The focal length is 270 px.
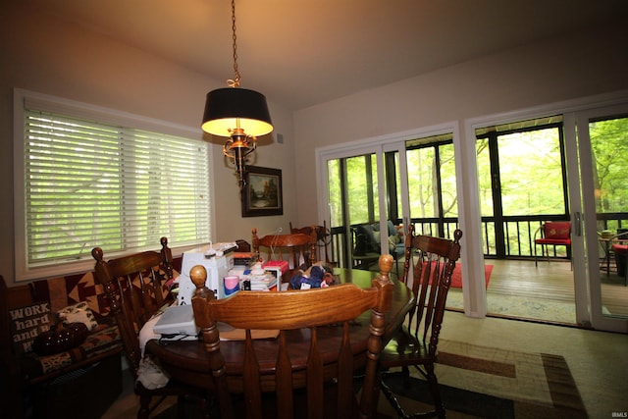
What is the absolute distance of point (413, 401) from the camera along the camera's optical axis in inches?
68.0

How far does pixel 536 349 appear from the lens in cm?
226

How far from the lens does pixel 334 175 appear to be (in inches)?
159

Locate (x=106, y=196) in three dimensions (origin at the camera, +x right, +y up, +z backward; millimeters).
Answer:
(-1767, 109, -2273)

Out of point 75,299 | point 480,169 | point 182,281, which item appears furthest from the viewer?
point 480,169

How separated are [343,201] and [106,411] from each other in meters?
3.23

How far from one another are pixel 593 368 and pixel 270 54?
376cm

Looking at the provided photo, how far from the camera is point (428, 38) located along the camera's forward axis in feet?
8.34

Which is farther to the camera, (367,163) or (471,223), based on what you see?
(367,163)

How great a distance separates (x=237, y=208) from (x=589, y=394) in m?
3.40

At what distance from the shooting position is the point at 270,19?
2.18 meters

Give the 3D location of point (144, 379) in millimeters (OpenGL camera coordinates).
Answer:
(-758, -760, -1195)

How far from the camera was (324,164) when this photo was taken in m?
4.08

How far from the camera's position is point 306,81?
331cm

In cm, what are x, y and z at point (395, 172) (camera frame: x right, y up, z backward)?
(108, 49, -353)

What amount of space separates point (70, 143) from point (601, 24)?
472cm

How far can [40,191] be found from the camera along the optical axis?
195 centimetres

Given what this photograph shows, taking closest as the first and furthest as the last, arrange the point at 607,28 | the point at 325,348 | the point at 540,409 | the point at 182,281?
the point at 325,348, the point at 182,281, the point at 540,409, the point at 607,28

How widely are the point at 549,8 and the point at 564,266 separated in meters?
4.74

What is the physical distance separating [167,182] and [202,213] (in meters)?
0.50

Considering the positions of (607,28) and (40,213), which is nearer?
(40,213)

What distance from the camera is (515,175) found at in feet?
18.8

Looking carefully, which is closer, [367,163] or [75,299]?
[75,299]
